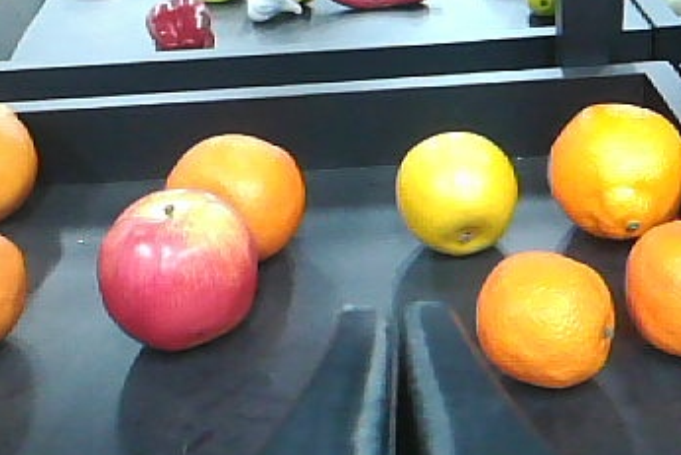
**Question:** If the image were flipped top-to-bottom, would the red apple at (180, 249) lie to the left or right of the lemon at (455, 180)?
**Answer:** Left.

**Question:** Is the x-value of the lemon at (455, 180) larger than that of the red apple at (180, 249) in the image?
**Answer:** Yes.

